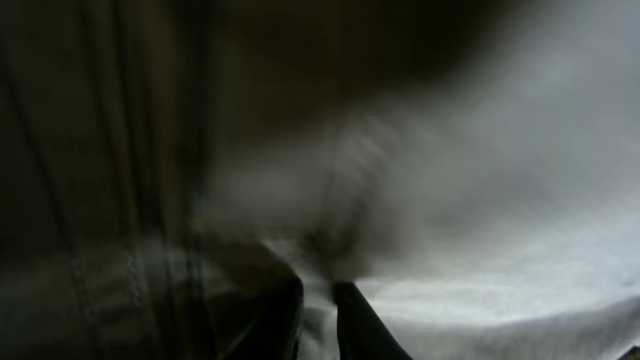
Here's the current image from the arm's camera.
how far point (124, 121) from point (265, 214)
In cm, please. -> They're about 4 cm apart.
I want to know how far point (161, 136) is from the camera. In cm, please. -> Estimated at 6 cm.
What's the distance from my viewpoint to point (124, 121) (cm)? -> About 6 cm from the camera.
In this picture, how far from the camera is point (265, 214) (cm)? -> The depth is 8 cm.
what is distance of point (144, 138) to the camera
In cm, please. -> It's roughly 6 cm from the lens.
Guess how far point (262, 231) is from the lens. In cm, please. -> Maybe 8 cm.
